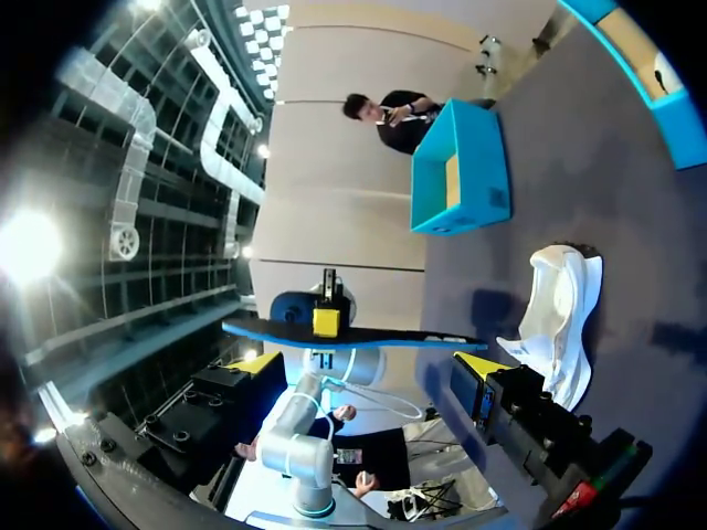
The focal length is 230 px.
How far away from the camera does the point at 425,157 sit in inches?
30.33

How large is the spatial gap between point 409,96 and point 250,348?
23.797 ft

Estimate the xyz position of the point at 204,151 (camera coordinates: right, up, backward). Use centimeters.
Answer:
(-343.3, 250.4, -348.2)

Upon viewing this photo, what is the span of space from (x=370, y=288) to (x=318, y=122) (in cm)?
148.3

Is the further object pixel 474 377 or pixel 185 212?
pixel 185 212

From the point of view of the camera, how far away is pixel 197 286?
4.69 m

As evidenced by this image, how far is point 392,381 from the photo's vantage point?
2.04m

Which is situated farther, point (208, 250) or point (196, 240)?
point (208, 250)

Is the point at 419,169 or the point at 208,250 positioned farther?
the point at 208,250

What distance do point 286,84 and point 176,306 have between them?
5.11 meters

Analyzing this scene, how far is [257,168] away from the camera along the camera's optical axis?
17.374 feet

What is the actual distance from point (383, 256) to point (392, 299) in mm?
353

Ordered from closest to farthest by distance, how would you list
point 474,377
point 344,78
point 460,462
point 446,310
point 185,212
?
point 474,377 < point 446,310 < point 460,462 < point 344,78 < point 185,212

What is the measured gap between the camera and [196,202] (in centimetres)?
411.7

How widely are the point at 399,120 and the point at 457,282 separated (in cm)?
112.4

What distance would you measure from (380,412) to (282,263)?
5.354 ft

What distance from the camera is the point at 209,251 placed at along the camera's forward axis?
4.95 meters

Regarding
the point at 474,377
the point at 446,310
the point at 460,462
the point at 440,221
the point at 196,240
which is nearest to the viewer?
the point at 474,377

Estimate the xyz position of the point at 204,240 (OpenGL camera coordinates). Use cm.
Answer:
(-416.3, 79.6, -479.9)

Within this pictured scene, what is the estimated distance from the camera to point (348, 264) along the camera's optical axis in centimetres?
177.4

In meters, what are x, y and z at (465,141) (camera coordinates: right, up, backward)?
(0.216, 0.291, -0.432)

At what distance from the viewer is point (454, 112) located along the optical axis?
43.0cm

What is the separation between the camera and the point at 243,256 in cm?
580.4
